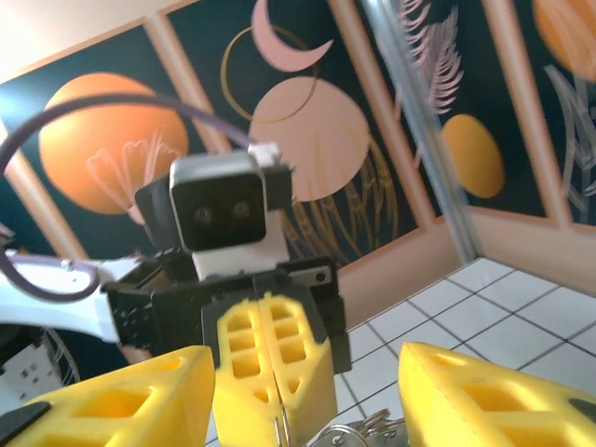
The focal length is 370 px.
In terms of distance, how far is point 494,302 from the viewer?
0.66m

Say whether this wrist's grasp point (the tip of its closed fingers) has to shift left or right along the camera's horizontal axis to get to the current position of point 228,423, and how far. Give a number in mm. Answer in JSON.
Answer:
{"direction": "left", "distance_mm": 28}

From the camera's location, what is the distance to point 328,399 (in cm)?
14.5

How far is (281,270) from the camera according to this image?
7.61 inches

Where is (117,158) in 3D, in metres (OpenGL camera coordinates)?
(-0.345, 0.132, -0.702)

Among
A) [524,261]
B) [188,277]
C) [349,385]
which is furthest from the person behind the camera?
[524,261]

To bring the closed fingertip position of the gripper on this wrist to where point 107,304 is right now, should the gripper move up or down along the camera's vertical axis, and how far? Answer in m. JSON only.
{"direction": "down", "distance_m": 0.027}

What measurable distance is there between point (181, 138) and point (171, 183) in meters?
0.61

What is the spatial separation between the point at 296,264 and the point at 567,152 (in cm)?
51.5

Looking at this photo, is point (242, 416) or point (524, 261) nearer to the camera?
point (242, 416)

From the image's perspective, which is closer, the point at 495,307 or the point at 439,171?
the point at 495,307

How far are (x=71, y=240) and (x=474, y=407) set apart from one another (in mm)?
800

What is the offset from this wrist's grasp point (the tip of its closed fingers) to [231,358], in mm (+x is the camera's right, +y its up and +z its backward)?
(-28, -17, -51)

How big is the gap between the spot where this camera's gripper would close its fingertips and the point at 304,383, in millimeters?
45

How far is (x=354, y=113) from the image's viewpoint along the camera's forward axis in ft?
2.56

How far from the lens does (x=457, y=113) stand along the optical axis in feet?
2.32

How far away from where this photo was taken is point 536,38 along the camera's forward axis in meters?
0.49

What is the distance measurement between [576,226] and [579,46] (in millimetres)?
270

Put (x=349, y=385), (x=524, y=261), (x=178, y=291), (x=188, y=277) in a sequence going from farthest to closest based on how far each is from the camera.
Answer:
(x=524, y=261) → (x=349, y=385) → (x=188, y=277) → (x=178, y=291)

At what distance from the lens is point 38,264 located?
345mm

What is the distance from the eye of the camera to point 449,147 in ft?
2.58

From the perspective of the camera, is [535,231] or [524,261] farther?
[524,261]

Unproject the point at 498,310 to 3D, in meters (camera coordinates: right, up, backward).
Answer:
(0.351, -0.145, -0.637)

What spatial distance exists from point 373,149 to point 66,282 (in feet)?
2.12

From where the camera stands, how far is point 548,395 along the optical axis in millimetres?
64

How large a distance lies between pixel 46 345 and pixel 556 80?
958 mm

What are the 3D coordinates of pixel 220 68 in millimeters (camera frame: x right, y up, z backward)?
(-151, 309, -713)
